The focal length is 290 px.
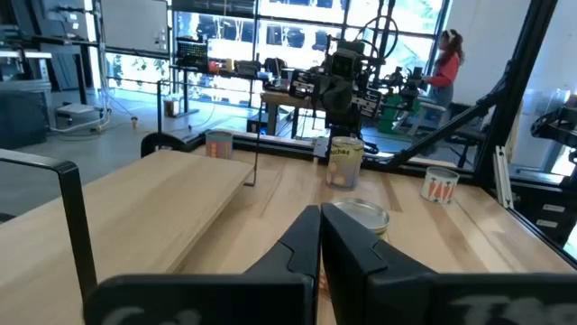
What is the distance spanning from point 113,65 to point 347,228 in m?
4.660

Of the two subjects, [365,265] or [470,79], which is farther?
[470,79]

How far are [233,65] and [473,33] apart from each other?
2886 mm

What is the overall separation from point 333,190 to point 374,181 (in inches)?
5.39

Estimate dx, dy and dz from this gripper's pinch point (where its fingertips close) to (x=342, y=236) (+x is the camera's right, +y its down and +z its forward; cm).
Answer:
(0.3, 0.0, -3.2)

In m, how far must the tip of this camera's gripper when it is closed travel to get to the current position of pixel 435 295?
0.074

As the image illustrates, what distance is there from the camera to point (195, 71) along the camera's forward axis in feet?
11.751

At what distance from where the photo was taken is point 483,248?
0.449m

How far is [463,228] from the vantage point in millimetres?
505

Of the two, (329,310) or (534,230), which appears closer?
(329,310)

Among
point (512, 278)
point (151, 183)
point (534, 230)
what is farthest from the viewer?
point (534, 230)

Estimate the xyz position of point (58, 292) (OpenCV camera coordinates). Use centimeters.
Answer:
(-18.2, 9.9, 22.6)

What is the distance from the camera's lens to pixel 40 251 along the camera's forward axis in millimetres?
267

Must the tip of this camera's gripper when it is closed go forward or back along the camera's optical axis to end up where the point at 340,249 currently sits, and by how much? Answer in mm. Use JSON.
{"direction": "back", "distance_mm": 33}

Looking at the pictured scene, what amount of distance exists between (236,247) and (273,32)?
3753 millimetres

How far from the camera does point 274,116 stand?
2.188 m

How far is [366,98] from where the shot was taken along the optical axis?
0.570 m

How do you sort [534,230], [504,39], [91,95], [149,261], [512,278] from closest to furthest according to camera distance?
[512,278]
[149,261]
[534,230]
[504,39]
[91,95]

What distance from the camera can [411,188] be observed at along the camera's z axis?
655mm

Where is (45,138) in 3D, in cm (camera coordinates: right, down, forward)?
(-240.3, -26.2, 282.3)

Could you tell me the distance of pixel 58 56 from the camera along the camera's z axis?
3343 mm

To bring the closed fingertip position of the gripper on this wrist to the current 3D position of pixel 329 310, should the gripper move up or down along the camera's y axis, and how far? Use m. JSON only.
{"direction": "down", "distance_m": 0.131}

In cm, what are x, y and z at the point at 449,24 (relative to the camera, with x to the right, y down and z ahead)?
(189.1, -167.9, 346.0)

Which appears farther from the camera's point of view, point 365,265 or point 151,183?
point 151,183

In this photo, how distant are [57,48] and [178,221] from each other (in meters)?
3.941

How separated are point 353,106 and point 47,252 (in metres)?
0.518

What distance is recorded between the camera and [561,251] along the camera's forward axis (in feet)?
1.528
